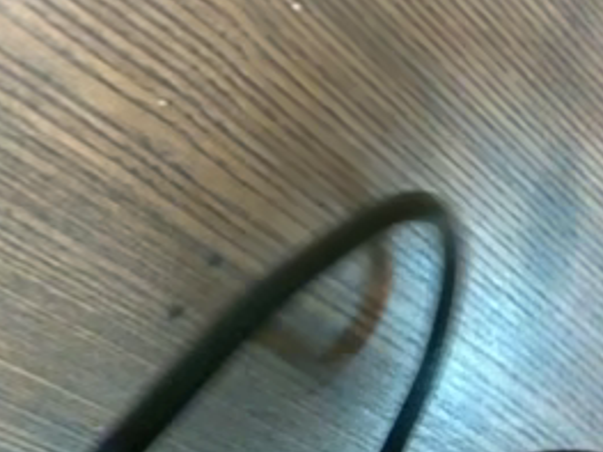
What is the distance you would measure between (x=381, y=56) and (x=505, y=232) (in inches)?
2.31

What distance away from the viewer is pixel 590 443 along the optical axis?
23.2cm

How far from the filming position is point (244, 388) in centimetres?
17.8

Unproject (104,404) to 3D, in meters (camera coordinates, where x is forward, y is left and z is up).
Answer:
(0.166, 0.045, -0.041)

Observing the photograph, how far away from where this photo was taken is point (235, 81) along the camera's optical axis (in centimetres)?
15.1

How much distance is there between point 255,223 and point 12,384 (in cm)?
6.3

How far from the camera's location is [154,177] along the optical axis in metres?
0.152

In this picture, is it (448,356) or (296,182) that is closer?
(296,182)

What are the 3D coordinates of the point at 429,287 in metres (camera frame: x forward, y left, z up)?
(0.188, -0.031, -0.016)

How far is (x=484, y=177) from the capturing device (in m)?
0.182

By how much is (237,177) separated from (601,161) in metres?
0.096

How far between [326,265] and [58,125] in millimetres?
68

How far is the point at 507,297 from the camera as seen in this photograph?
198 mm

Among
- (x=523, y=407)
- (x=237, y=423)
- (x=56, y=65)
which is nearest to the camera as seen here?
(x=56, y=65)

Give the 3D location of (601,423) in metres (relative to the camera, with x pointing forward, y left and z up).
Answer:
(0.231, -0.091, -0.060)

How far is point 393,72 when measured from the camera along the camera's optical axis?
16.4cm

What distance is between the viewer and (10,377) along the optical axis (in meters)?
0.155

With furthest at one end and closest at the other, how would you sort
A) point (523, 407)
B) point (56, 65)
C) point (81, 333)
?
point (523, 407), point (81, 333), point (56, 65)

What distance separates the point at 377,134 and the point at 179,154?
0.045 metres

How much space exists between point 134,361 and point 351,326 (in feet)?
0.176

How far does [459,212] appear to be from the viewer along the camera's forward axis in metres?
0.183

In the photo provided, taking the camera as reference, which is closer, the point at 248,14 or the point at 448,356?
the point at 248,14
